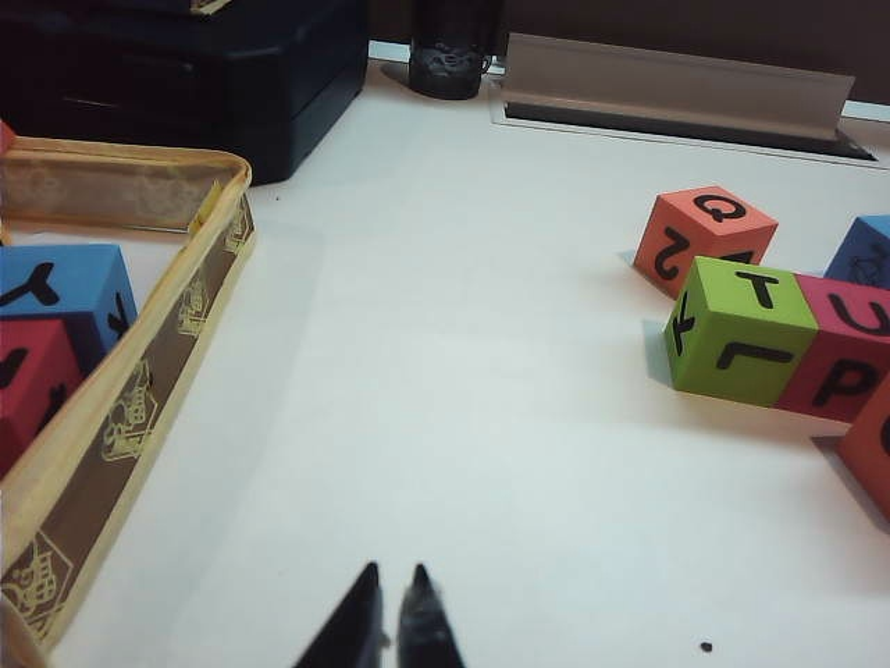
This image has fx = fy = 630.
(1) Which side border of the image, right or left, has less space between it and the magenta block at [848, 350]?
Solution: right
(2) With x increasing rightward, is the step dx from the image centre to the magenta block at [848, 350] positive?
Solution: yes
